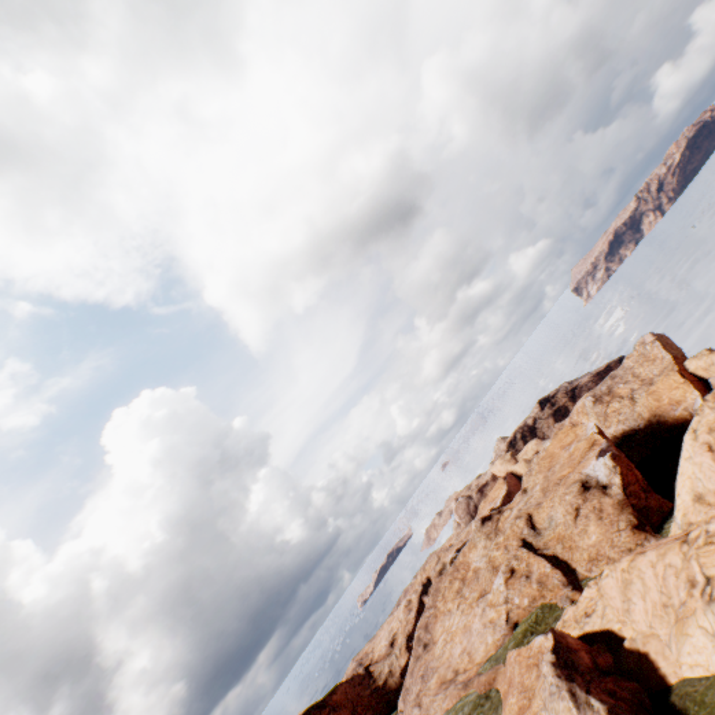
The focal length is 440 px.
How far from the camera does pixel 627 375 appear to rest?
6680cm

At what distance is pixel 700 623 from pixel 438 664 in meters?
32.1

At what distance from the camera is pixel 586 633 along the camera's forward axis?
24.5 meters

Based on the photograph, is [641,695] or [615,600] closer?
[641,695]

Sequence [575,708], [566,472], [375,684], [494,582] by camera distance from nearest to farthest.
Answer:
[575,708] → [494,582] → [566,472] → [375,684]

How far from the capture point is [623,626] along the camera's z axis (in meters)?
21.8

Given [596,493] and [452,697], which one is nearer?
[452,697]

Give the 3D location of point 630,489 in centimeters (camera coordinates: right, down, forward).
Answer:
(2269, 1099, 3512)

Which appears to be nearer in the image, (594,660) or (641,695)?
(641,695)

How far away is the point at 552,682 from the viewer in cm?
1860

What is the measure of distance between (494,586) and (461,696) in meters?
11.4

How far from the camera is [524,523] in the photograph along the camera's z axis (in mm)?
45574

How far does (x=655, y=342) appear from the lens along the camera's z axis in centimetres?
6262

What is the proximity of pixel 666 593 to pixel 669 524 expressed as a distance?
14912mm

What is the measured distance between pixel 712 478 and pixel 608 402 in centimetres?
4896

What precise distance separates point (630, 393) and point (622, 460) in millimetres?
32045

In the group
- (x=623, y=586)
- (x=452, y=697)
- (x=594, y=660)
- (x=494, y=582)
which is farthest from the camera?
(x=494, y=582)

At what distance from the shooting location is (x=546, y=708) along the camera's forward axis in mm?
19109

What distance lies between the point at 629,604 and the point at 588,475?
19.4 metres

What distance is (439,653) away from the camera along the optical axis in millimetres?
43677

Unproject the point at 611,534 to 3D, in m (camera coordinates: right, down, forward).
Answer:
(19.98, 13.94, 33.21)

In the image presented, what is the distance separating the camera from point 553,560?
3770 cm

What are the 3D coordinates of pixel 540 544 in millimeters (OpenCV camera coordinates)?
(18135, 18508, 42077)
